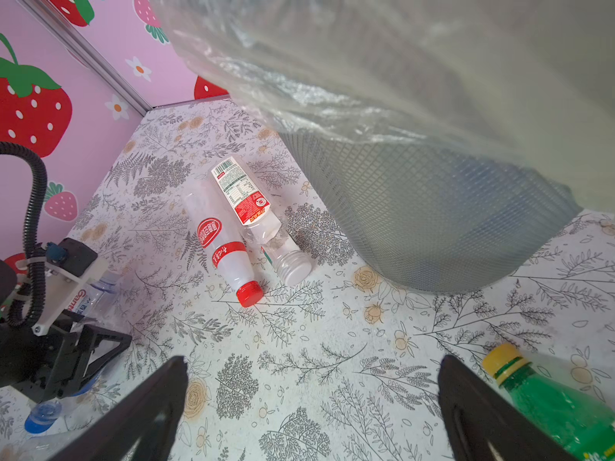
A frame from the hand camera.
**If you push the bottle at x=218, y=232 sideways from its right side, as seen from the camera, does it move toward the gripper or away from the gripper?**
Away from the gripper.

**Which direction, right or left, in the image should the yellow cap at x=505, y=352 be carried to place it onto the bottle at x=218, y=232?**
Left.

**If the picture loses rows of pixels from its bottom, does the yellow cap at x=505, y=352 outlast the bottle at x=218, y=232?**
No.

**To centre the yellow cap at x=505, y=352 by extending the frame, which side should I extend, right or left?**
Right.

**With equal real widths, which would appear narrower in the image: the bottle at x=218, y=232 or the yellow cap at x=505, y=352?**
The bottle.

